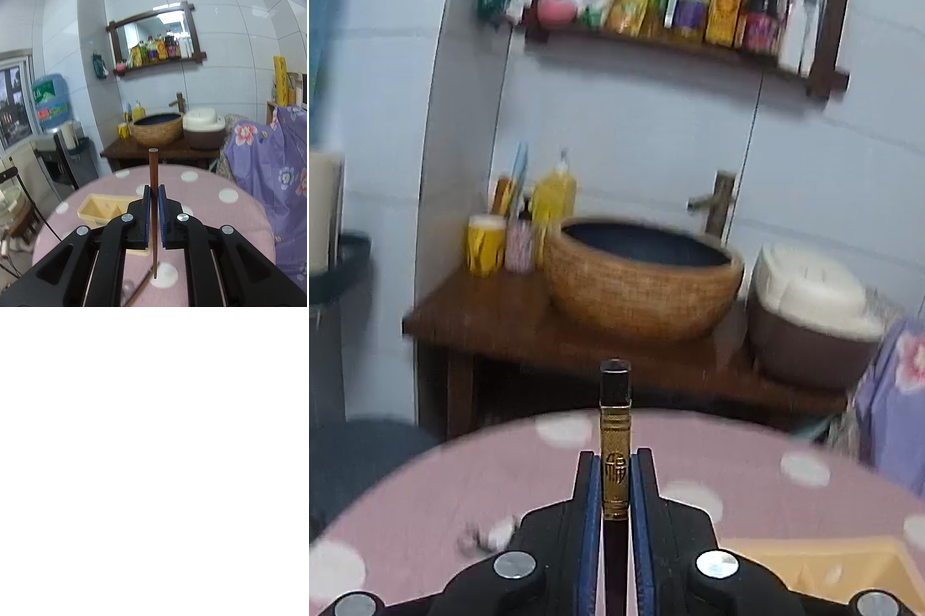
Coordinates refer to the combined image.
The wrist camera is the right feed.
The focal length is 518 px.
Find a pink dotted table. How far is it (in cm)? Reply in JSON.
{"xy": [446, 528], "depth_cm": 44.5}
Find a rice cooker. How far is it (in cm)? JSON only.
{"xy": [809, 309], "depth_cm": 76.5}
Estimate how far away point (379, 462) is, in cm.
85.7
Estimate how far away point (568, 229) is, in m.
1.004
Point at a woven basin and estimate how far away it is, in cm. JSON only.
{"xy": [639, 273], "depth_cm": 81.2}
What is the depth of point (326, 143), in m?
0.775
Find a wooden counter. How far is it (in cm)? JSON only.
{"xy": [486, 318], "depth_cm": 89.1}
